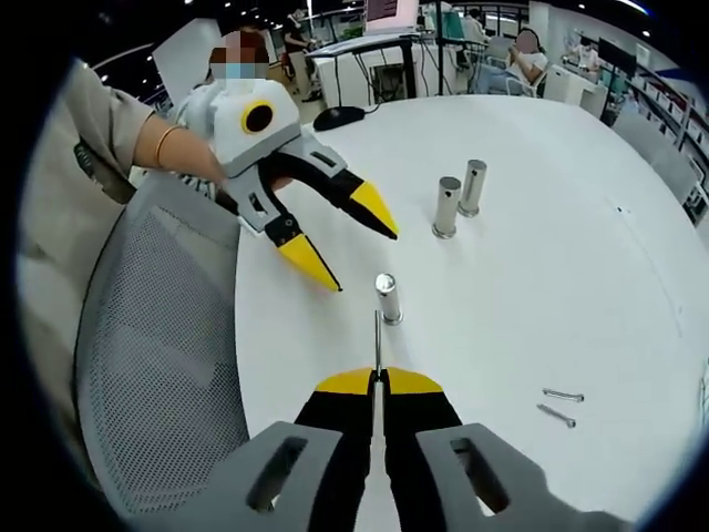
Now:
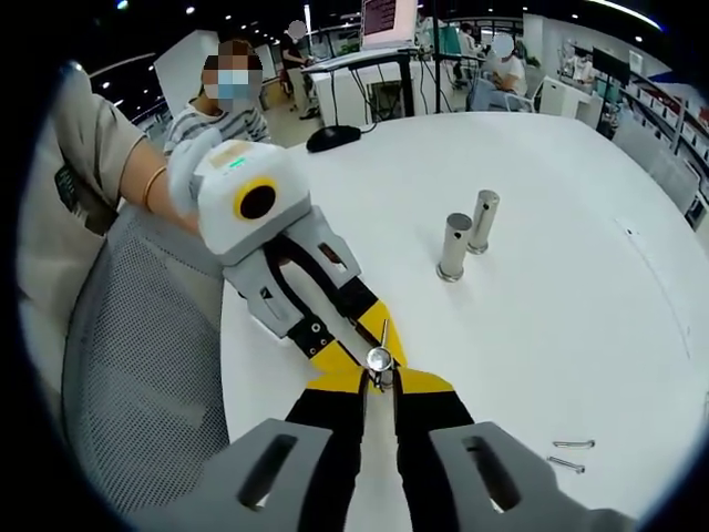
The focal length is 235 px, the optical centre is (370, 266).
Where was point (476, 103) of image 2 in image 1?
[479, 87]
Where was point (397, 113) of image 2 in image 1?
[399, 95]
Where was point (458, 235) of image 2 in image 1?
[448, 194]
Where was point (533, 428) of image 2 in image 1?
[523, 376]
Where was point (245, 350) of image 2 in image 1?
[258, 304]
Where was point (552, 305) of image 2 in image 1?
[538, 265]
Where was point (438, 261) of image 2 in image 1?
[433, 221]
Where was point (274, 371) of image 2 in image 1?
[284, 320]
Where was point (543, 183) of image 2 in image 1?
[535, 160]
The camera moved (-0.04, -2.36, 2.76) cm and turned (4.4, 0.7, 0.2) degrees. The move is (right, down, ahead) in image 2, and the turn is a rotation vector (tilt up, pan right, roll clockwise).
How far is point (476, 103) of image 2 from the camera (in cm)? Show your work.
Same point in image 1: (479, 87)
Lens distortion: too large to triangulate
Estimated depth: about 144.5 cm
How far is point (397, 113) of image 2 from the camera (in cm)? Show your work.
Same point in image 1: (399, 95)
Lens distortion: too large to triangulate
Estimated depth: about 219.5 cm
